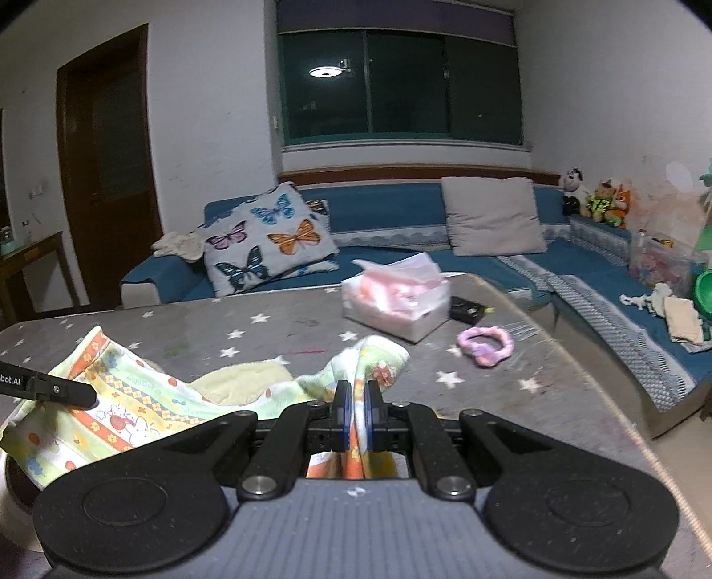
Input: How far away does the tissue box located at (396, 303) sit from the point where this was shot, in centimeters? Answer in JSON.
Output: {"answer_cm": 38.9}
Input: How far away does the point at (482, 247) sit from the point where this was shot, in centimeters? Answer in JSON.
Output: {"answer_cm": 167.4}
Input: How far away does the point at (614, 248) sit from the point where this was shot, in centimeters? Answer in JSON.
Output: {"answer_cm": 136.3}
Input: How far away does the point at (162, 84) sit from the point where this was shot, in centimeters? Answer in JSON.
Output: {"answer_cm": 141.1}
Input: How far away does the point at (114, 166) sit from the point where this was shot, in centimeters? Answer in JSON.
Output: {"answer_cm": 173.4}
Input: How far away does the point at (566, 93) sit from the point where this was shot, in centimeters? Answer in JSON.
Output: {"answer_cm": 163.5}
